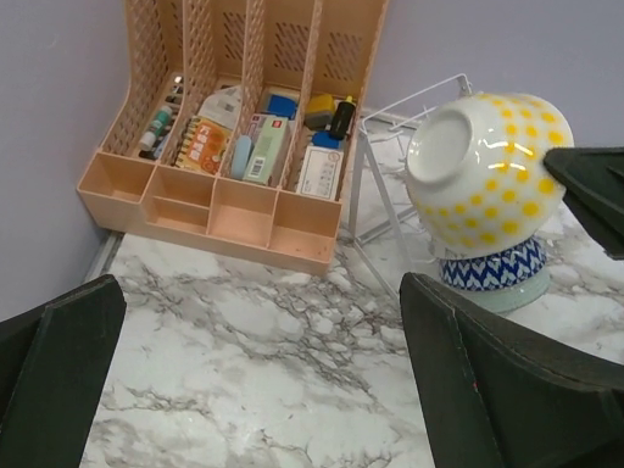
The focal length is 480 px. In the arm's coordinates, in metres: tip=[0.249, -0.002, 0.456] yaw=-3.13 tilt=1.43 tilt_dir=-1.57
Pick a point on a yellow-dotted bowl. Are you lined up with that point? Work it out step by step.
Yellow-dotted bowl: pixel (482, 190)
Where the gripper would land if lowered straight down: (259, 454)
Offset right in the picture ~ 0.136 m
Offset up in the picture ~ 0.111 m
Picture right, in the arm's axes = (cos(yaw), sin(yaw)) = (cos(-3.13), sin(-3.13)) = (-1.000, -0.012)
Picture up, in the arm's axes = (-sin(yaw), cos(yaw)) = (0.012, -1.000)
Move = offset right * picture right + offset up * picture up = 0.136 * (-1.000, -0.012) + 0.111 * (0.012, -1.000) = (-0.135, -0.113) m
Goal = tip + move = (0.249, -0.002) + (-0.135, -0.113) = (0.114, -0.115) m
Length of the move = sqrt((-0.135)**2 + (-0.113)**2) = 0.176 m
Lined up (within 0.02 m)? 0.176 >= 0.02, so no
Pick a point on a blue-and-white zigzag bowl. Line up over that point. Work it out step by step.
Blue-and-white zigzag bowl: pixel (503, 269)
Where the gripper would land if lowered straight down: (259, 454)
Offset right in the picture ~ 0.250 m
Offset up in the picture ~ 0.155 m
Picture right, in the arm's axes = (cos(yaw), sin(yaw)) = (cos(-3.13), sin(-3.13)) = (-1.000, -0.012)
Picture up, in the arm's axes = (-sin(yaw), cos(yaw)) = (0.012, -1.000)
Move = offset right * picture right + offset up * picture up = 0.250 * (-1.000, -0.012) + 0.155 * (0.012, -1.000) = (-0.248, -0.158) m
Goal = tip + move = (0.249, -0.002) + (-0.248, -0.158) = (0.001, -0.160) m
Length of the move = sqrt((-0.248)**2 + (-0.158)**2) = 0.294 m
Lined up before moving (within 0.02 m)? 0.294 >= 0.02, so no
